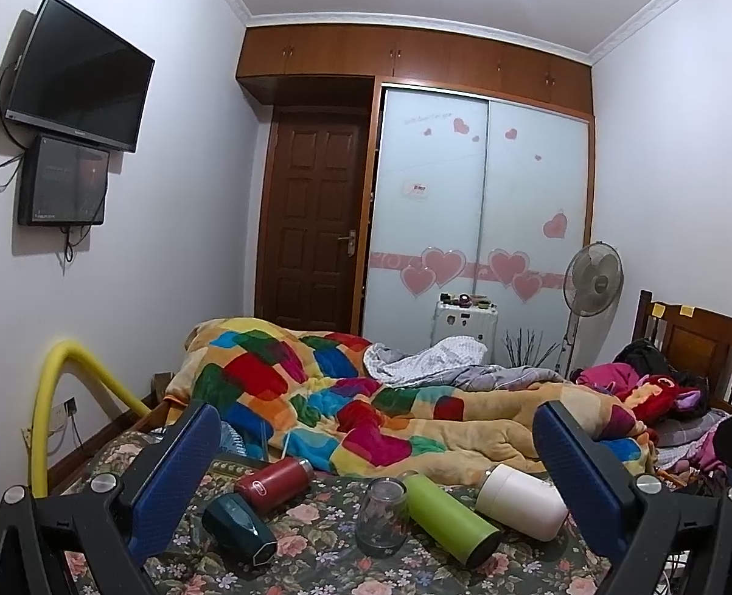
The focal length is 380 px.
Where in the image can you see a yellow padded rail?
(42, 413)

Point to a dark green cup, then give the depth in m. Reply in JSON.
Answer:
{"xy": [240, 530], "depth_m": 0.369}

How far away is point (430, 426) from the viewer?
0.906 meters

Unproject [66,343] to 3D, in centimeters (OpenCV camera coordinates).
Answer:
(-111.1, 16.9, 105.0)

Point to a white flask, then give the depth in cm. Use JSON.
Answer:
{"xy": [522, 501], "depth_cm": 42.7}

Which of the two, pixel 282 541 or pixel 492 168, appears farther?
pixel 492 168

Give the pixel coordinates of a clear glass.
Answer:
(381, 516)

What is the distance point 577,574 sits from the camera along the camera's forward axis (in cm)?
33.8

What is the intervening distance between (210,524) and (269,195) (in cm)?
288.2

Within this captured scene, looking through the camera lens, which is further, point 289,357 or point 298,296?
point 298,296

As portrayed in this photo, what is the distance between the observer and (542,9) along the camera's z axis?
1.582m

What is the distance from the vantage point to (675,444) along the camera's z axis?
0.854 m

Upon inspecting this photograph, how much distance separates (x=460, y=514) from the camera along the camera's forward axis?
42.0cm

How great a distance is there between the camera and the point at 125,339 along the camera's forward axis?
1.480 meters

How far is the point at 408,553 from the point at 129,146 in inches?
64.50

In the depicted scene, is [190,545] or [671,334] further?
[671,334]

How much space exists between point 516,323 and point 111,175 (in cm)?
242.5

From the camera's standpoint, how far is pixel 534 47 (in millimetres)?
1998

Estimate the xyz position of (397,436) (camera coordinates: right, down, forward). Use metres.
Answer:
(0.076, 0.341, 0.874)

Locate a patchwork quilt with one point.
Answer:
(376, 399)

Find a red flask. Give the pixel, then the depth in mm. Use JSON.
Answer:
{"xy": [274, 482], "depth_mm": 480}

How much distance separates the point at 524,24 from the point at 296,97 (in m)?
1.797

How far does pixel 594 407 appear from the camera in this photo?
2.652ft
